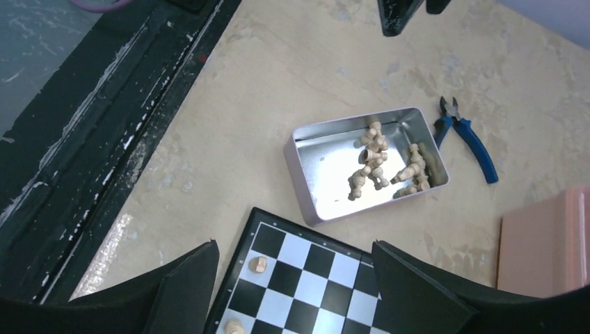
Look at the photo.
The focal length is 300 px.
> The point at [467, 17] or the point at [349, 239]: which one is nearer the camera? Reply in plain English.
The point at [349, 239], by the look of it.
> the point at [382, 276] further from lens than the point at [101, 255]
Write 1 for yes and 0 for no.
0
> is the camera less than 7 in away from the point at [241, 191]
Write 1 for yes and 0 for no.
0
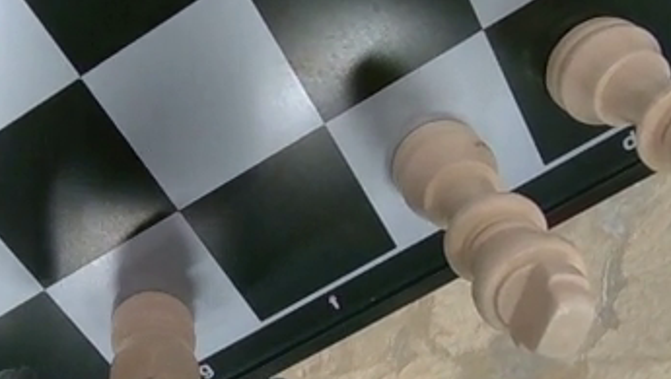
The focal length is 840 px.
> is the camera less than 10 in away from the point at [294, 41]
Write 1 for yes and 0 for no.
1
